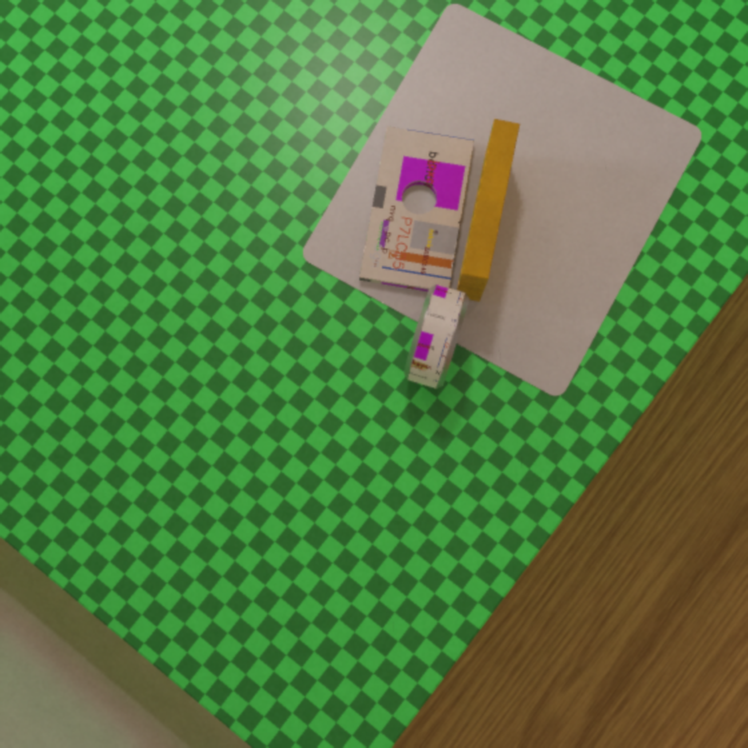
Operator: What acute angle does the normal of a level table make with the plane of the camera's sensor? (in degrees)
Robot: 81
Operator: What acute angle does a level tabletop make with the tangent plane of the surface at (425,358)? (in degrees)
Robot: 40
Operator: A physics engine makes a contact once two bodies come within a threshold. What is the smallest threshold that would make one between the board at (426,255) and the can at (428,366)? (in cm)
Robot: 1.4
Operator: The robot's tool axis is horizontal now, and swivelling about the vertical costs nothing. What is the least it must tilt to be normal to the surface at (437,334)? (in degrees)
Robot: 81
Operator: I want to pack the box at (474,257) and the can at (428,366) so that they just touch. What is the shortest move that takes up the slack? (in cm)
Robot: 0.6
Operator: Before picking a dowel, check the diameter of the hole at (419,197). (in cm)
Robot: 3.2
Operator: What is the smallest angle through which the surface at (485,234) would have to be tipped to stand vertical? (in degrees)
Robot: 90
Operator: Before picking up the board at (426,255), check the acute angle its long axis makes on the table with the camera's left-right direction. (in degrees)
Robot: 80
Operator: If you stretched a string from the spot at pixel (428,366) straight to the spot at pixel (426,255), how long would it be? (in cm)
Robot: 12.6
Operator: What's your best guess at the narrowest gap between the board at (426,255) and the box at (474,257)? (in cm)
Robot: 0.7
